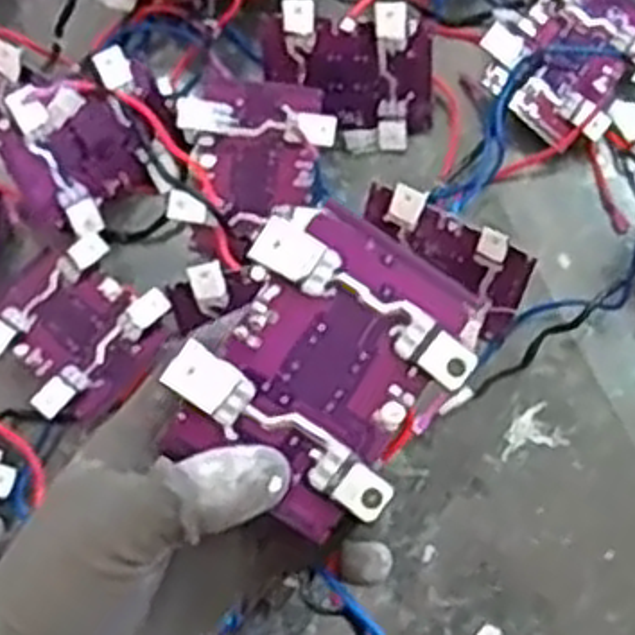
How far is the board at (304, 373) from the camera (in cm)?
37.3
